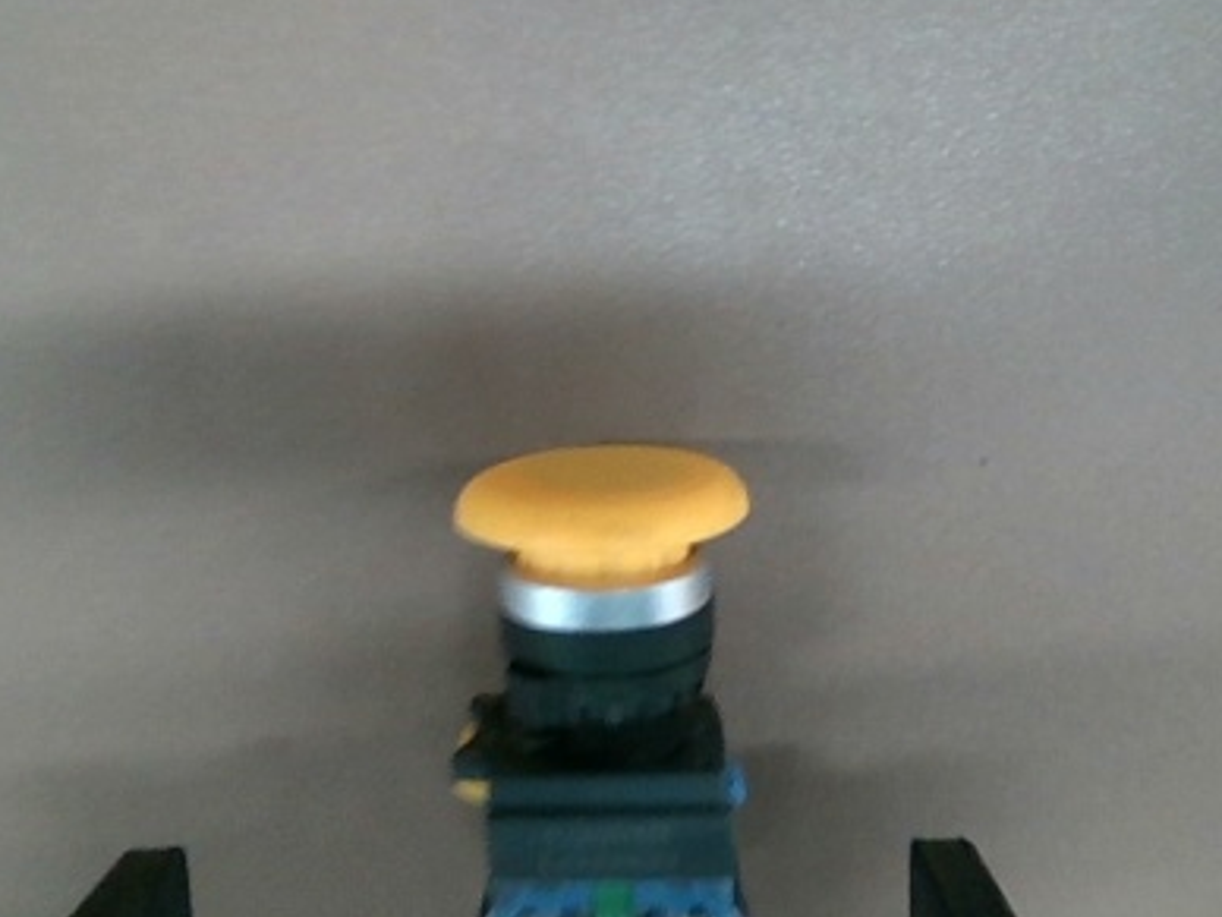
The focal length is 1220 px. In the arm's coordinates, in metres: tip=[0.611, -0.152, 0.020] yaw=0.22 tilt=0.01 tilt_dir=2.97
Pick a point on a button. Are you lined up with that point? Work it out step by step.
Button: pixel (599, 701)
Where the gripper would land: (550, 863)
Gap right in the image: about 0.007 m
Gap up in the image: about 0.022 m
Image right, in the arm's axes = (cos(yaw), sin(yaw)) = (cos(0.22), sin(0.22)) = (0.976, 0.218)
Image up, in the arm's axes = (-sin(yaw), cos(yaw)) = (-0.218, 0.976)
Move = gap right * image right + gap up * image up = 0.007 * (0.976, 0.218) + 0.022 * (-0.218, 0.976) = (0.002, 0.023) m
New position = tip + move = (0.611, -0.152) + (0.002, 0.023) = (0.613, -0.129) m
Distance to move = sqrt(0.002^2 + 0.023^2) = 0.023 m
Lined up (within 0.02 m)? 0.023 >= 0.02, so no
